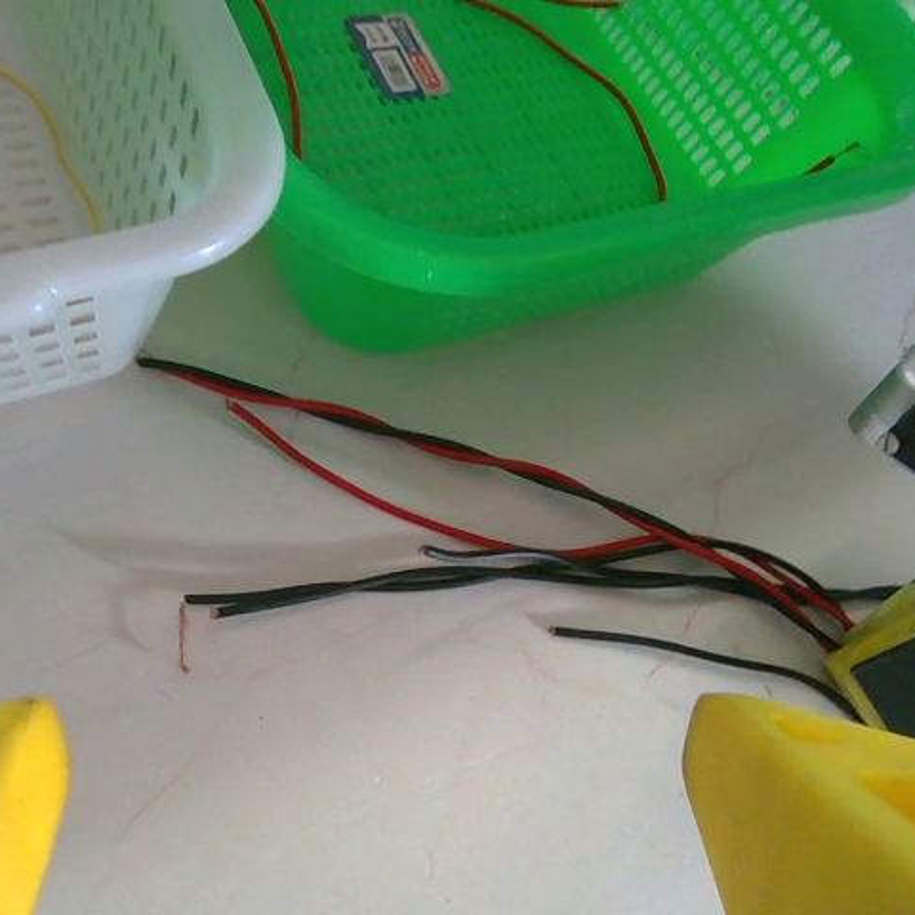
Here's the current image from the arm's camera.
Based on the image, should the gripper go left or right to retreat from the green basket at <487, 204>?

Left

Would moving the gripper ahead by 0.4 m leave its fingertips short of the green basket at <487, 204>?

No

